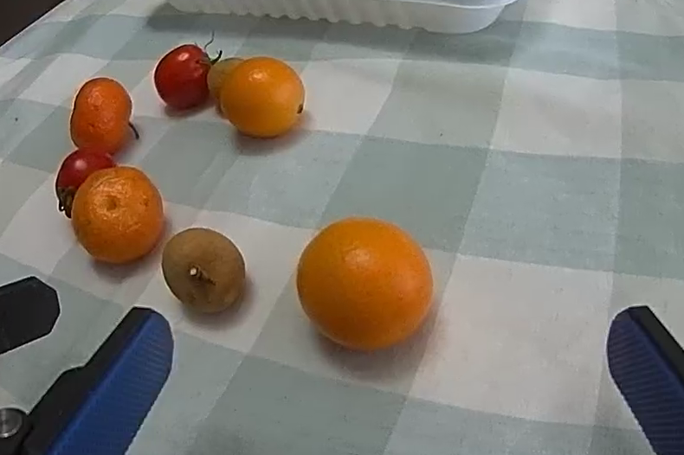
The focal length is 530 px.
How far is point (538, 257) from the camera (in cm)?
16.7
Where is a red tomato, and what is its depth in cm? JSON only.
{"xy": [80, 163], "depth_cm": 20.1}
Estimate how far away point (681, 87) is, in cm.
21.7
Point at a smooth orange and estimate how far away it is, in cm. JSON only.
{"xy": [263, 92], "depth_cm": 21.7}
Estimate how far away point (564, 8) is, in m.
0.28
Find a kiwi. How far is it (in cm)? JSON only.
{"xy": [201, 264], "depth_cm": 15.7}
